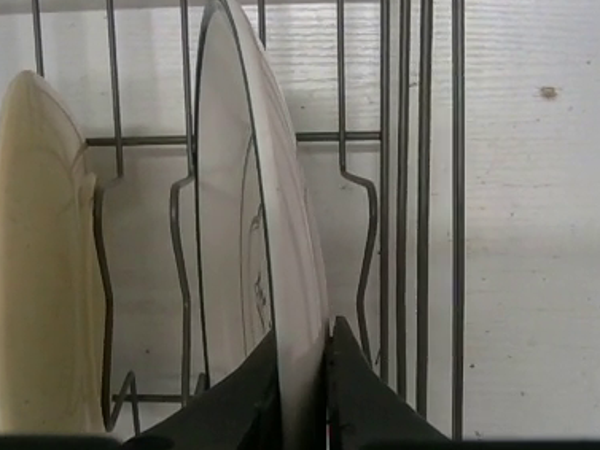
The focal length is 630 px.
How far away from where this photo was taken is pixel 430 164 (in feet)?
0.871

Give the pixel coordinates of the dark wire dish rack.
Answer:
[459, 112]

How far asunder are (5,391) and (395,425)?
103mm

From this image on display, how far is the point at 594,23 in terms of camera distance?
0.818 feet

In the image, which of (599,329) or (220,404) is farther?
(599,329)

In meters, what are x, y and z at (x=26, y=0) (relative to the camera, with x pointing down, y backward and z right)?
(-0.096, -0.281, -0.117)

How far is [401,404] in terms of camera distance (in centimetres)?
9.1

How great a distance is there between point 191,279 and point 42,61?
0.376 ft

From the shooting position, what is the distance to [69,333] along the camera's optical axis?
0.170 metres

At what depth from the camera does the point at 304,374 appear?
0.114 metres

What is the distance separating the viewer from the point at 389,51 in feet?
0.863

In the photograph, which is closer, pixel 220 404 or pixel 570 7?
pixel 220 404

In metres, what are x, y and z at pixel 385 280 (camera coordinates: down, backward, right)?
(0.025, -0.274, 0.038)

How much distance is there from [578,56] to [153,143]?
0.597 ft

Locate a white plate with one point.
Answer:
[250,175]

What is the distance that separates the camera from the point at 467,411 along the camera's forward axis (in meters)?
0.275

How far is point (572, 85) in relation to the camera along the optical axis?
25.3 centimetres

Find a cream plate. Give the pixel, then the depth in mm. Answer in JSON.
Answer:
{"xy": [35, 255], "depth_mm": 157}

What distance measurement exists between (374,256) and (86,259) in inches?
5.13
